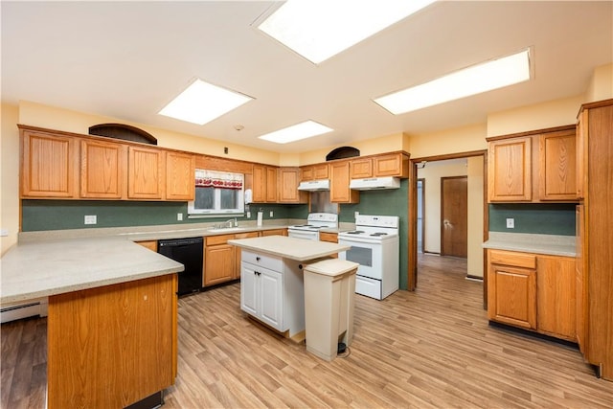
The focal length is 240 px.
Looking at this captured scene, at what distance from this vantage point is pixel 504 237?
3131 millimetres

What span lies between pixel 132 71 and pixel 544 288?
4.48 meters

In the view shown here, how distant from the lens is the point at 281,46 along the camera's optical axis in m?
1.81

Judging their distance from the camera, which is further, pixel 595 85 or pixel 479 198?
pixel 479 198

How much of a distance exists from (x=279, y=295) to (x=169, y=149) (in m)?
2.92

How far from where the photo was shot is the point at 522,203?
2.98 meters

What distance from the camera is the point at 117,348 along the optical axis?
60.2 inches

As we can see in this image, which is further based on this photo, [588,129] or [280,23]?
[588,129]

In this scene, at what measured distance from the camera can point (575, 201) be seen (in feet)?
8.38

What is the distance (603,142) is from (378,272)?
2.60 meters

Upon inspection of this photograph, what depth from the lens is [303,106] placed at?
296cm

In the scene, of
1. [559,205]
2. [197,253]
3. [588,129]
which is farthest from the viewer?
[197,253]

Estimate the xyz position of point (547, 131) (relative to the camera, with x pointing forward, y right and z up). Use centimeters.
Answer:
(267, 263, 79)

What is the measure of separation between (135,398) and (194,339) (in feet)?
3.03

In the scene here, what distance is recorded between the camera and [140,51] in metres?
1.90

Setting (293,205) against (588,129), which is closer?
(588,129)

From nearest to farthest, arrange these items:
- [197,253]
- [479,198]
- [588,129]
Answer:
[588,129], [197,253], [479,198]

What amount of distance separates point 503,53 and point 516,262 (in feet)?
6.82

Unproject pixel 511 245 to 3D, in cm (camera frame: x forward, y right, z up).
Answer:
(277, 232, -47)

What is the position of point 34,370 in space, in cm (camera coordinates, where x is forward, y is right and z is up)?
(202, -225, -137)

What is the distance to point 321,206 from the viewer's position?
5383mm

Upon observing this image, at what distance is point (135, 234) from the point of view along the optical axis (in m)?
3.59

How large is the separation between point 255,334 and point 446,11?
3120 mm
